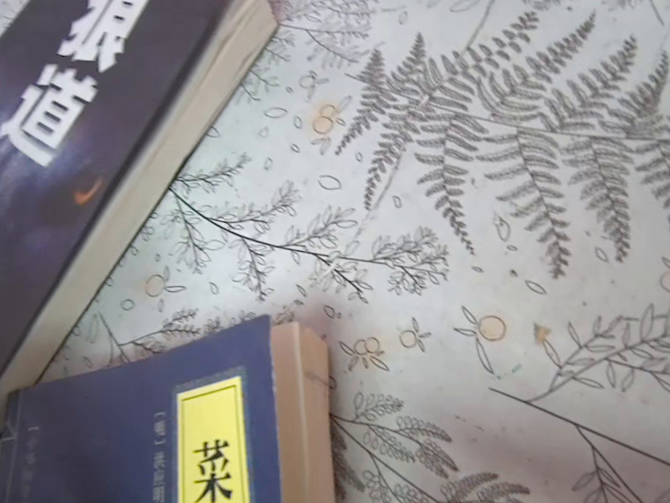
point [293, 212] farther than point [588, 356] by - 54 millimetres
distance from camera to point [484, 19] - 206 millimetres
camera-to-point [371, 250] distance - 181 millimetres
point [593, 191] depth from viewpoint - 164 millimetres
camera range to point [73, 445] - 173 millimetres
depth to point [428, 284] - 169 millimetres
